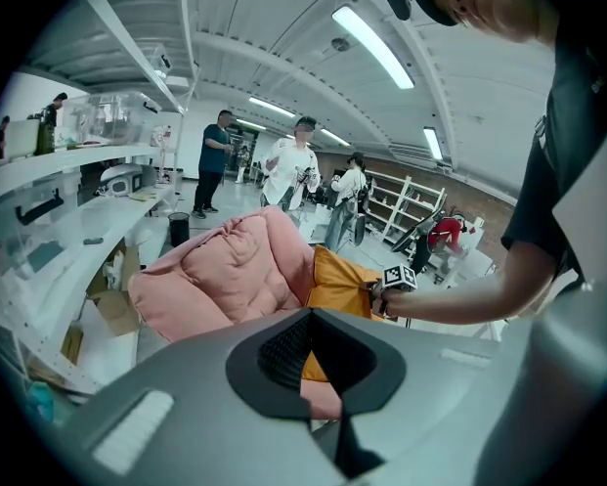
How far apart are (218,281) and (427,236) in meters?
2.069

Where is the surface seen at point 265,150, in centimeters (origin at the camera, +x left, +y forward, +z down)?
(142.6, 480.9, -341.9)

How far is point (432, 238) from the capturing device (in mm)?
1459

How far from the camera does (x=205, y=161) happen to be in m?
1.782

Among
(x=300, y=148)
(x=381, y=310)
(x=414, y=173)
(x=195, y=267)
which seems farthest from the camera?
(x=414, y=173)

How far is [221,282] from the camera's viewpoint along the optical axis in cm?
30.5

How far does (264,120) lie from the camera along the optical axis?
4.330 meters

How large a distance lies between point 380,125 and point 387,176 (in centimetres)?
145.5

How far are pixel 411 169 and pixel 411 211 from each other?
50.48 inches

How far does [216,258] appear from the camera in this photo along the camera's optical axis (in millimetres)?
308

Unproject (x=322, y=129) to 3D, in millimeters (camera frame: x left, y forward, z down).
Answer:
(-522, 3608, -3294)

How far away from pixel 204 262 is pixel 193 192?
13.132 ft

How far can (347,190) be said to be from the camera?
1.810 meters

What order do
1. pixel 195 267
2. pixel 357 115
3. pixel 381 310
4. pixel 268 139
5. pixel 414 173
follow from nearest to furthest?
pixel 195 267
pixel 381 310
pixel 357 115
pixel 414 173
pixel 268 139

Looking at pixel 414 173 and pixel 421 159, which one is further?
pixel 414 173

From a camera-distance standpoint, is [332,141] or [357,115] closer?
[357,115]

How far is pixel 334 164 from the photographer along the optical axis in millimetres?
5045

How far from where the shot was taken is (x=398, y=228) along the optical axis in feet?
12.289

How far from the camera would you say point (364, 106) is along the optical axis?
2197mm

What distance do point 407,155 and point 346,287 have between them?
14.720 feet

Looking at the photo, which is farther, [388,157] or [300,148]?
[388,157]

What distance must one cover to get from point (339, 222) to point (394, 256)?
213.2cm

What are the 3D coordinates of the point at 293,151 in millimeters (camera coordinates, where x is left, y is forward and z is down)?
(93, 1201, -832)
